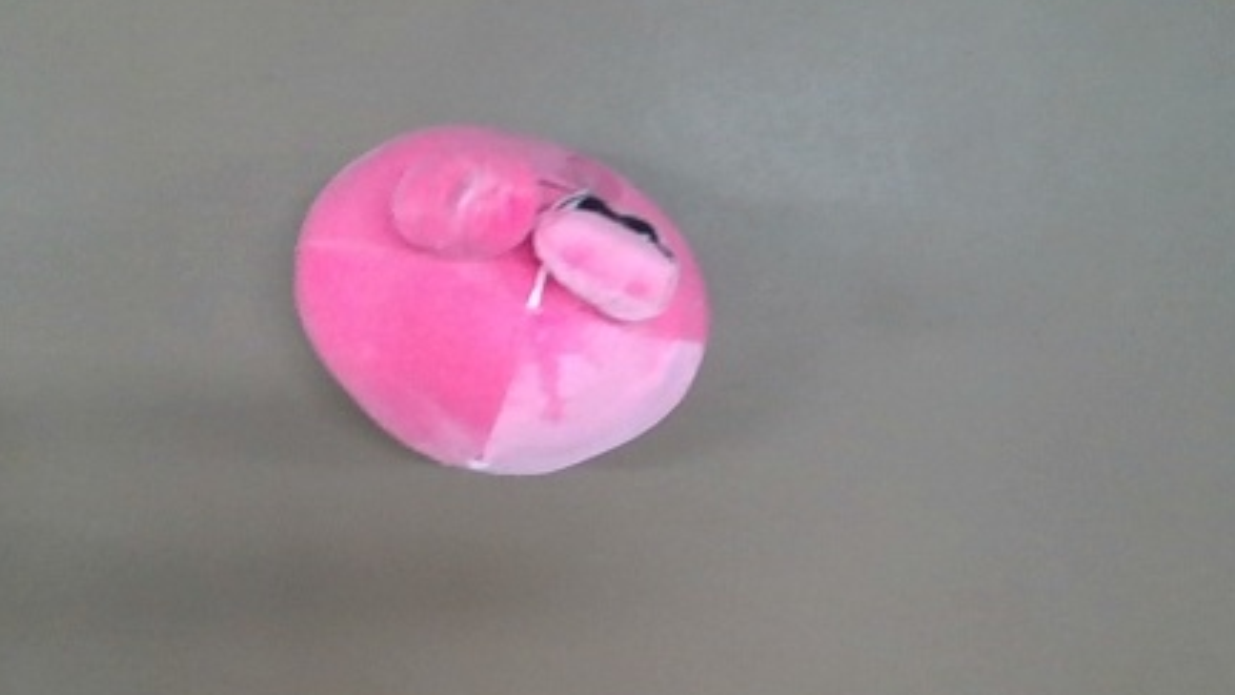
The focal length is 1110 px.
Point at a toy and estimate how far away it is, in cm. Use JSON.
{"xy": [498, 298], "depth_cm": 44.2}
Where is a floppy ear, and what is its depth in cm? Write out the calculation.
Pixel: (461, 204)
Opposite edges: (393, 203), (541, 203)
Apparent size = 541 - 393 = 148 px
Actual size ≈ 6.0 cm
Depth = focal length × actual size / apparent size = 1110 × 6.0 / 148 = 45.0 cm
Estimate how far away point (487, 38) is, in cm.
55.0
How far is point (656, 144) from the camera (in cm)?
55.9
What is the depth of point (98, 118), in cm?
56.2
